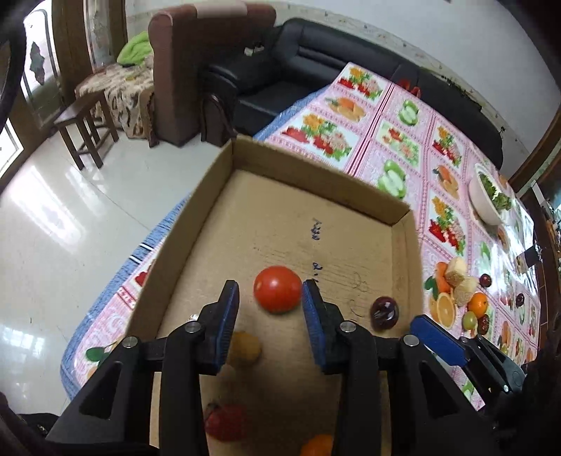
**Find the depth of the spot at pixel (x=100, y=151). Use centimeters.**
122.2 centimeters

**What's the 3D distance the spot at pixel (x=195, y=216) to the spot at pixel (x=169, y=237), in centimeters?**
3.5 centimeters

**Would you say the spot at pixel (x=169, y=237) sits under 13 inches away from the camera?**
yes

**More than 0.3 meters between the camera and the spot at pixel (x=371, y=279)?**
no

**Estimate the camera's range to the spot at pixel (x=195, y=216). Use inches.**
6.6 inches

